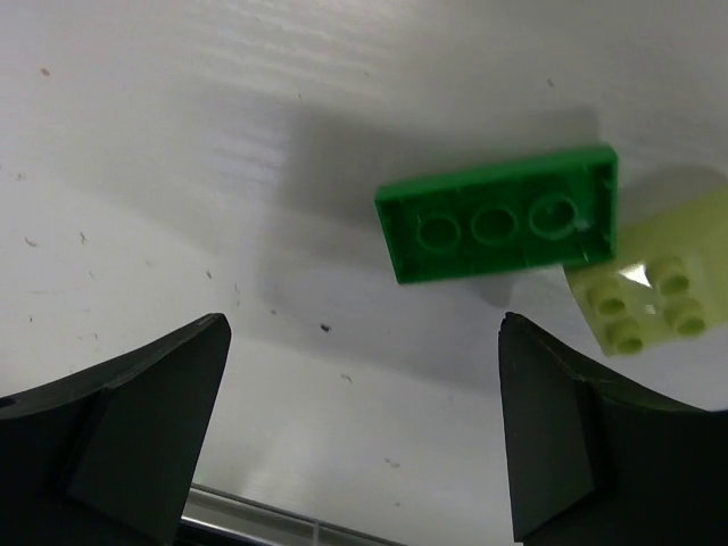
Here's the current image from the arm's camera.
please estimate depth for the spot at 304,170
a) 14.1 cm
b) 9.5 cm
a
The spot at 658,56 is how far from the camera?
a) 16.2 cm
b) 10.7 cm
b
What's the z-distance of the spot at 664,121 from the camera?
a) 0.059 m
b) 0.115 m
b
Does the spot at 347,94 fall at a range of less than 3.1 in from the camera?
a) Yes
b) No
b
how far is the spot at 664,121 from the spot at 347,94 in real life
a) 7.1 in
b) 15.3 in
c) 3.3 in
c
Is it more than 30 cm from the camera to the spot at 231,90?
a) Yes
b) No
b
